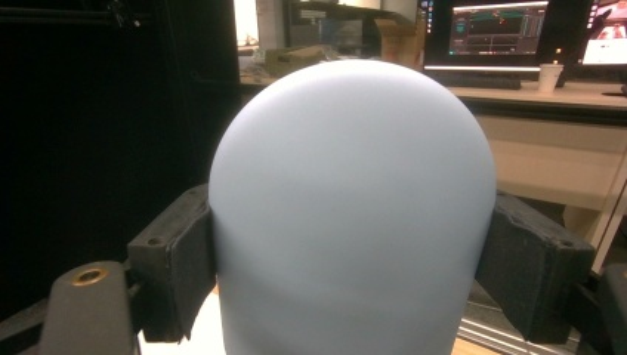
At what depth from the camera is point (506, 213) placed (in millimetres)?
80

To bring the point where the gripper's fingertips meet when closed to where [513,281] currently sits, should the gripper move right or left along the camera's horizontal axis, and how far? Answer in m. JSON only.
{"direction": "right", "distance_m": 0.039}

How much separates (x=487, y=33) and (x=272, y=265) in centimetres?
178.1

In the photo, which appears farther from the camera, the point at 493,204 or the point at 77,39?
the point at 77,39

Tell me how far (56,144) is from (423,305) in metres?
1.25

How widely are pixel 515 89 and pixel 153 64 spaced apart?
1.46 metres

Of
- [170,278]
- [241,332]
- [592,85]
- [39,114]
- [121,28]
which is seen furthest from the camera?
[592,85]

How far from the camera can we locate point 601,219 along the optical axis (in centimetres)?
128.0

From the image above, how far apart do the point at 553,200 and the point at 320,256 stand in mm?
1639

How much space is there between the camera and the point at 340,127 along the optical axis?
74 mm

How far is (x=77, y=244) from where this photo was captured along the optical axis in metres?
1.11

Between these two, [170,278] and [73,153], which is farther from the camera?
[73,153]

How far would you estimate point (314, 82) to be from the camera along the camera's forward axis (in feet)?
0.25

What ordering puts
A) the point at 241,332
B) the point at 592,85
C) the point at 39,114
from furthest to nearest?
the point at 592,85
the point at 39,114
the point at 241,332

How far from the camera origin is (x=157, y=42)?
121.6 cm

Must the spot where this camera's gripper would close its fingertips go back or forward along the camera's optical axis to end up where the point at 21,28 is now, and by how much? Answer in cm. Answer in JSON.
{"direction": "forward", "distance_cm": 77.3}

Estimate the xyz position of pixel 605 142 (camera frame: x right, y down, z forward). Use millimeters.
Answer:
(1092, -129, 1191)

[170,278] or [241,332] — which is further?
[241,332]

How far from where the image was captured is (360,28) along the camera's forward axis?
1.74 m

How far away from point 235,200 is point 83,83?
1.25 m

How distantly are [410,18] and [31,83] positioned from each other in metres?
1.64

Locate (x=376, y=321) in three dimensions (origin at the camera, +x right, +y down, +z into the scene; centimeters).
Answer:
(1.6, 3.7, 8.1)

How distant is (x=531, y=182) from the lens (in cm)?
137.8

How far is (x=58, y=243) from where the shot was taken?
3.452 ft

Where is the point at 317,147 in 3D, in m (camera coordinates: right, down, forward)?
(0.001, -0.007, 0.074)

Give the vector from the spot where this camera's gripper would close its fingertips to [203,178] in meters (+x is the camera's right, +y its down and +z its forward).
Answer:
(-0.499, -0.002, 1.325)

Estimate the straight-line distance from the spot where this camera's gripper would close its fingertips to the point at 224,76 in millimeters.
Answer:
1240
